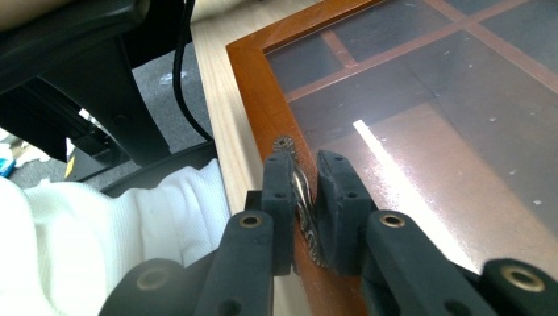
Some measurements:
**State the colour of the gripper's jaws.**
The gripper's jaws are black.

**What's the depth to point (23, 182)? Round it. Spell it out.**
One hundred forty-two centimetres

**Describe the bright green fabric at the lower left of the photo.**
The fabric at the lower left is white, not green, and it looks ribbed and bunched up.

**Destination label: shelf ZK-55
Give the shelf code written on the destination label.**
Shelf ZK-55

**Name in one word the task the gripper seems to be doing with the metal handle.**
Opening

